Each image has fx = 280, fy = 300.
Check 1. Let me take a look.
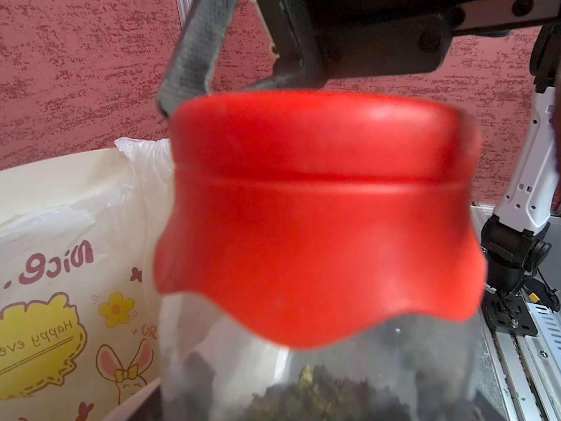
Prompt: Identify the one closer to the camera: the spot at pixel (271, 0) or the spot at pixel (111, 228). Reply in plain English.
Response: The spot at pixel (271, 0).

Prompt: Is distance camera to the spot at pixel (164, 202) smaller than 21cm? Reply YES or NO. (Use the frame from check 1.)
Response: NO

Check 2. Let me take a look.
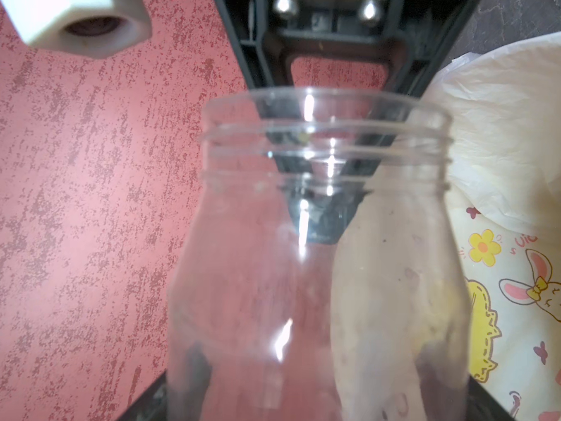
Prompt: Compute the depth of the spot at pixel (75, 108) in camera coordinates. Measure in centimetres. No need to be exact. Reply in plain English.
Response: Estimated at 44cm.

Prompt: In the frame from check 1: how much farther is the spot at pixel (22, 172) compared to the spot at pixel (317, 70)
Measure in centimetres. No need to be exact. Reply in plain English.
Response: That's about 14cm.

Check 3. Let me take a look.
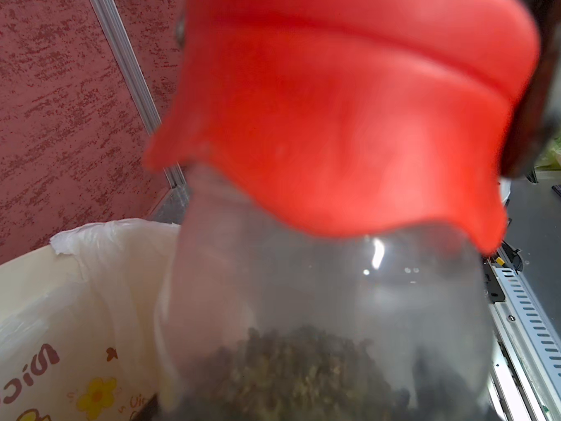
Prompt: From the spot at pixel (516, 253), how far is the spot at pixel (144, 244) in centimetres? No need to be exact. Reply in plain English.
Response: Estimated: 64cm.

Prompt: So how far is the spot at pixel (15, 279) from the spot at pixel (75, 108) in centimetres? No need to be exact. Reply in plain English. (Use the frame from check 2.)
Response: The distance is about 23cm.

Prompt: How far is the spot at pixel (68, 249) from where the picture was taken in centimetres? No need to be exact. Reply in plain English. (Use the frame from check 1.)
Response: Estimated at 28cm.

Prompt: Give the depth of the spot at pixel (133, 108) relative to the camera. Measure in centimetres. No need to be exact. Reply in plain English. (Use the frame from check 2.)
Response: 46cm or so.

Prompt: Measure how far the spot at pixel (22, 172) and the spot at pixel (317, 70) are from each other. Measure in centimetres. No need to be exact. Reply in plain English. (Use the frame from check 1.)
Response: approx 27cm

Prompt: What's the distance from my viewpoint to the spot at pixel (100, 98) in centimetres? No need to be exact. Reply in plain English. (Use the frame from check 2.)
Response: Roughly 45cm.

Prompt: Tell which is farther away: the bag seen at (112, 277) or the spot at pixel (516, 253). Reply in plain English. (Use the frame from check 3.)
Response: The spot at pixel (516, 253), it's more distant.

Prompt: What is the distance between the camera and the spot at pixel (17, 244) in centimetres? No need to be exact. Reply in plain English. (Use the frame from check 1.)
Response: Its depth is about 24cm.

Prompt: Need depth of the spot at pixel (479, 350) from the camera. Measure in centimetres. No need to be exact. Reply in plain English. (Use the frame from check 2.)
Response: 23cm, roughly.

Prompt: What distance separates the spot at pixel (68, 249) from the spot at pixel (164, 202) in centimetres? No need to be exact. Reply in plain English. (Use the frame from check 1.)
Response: Looks like 9cm.

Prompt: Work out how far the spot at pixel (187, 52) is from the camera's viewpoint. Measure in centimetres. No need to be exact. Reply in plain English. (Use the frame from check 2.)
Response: Roughly 49cm from the viewpoint.

